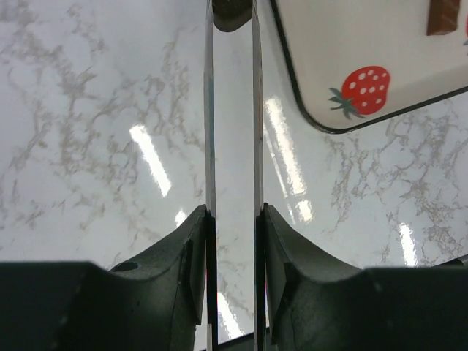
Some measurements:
If a wipe transition reveals the image starting from the right edge, is the gripper revealed after or before the chocolate at (442, 22)?
After
If the picture stays fixed, which way must the frame move to put the strawberry-print tray at (364, 65) in the centre, left or right?
Right
Which of right or left would make the claim 'the chocolate at (442, 22) isn't on the gripper's ___' a lie, judging by the camera view?
Right
